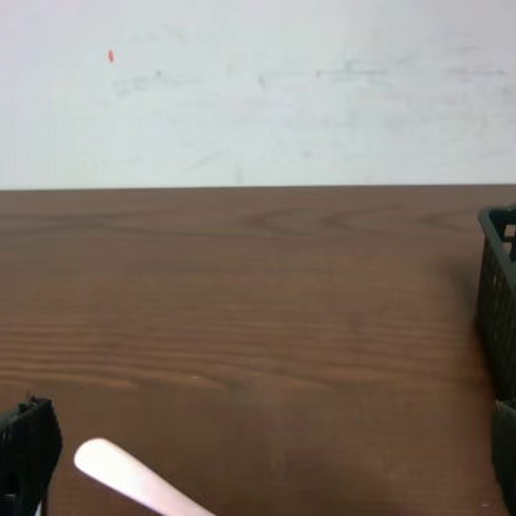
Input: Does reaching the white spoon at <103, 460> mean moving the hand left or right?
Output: left
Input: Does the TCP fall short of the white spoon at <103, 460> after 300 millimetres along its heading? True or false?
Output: false
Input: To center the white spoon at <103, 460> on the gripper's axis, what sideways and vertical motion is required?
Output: left 96 millimetres, down 153 millimetres
